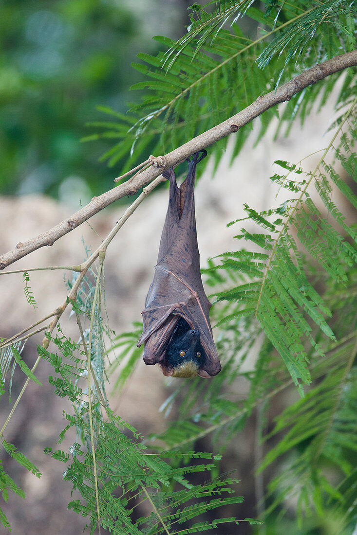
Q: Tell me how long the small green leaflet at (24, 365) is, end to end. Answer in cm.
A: 5.1 cm
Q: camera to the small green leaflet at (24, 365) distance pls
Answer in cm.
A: 65.0 cm
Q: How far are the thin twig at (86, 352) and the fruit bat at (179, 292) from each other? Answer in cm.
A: 16.0 cm
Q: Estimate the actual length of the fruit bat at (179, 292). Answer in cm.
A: 28.6 cm
